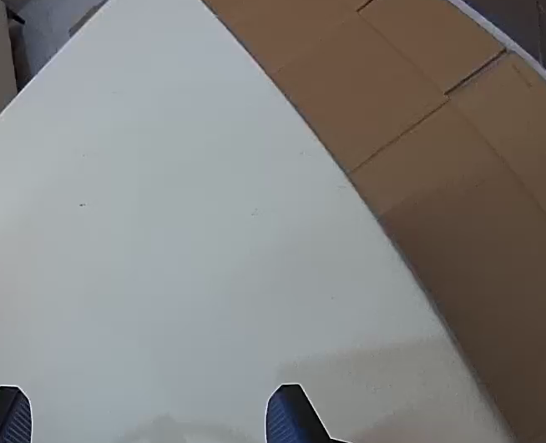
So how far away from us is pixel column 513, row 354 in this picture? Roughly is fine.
~51 cm
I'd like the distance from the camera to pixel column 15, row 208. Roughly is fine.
~28 cm
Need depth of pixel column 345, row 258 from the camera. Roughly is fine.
~17 cm
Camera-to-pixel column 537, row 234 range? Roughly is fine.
~55 cm
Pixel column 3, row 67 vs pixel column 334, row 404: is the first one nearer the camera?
no
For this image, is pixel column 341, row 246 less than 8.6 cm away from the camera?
no
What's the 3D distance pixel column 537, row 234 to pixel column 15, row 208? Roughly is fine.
~54 cm
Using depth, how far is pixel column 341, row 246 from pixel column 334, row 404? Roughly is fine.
~5 cm
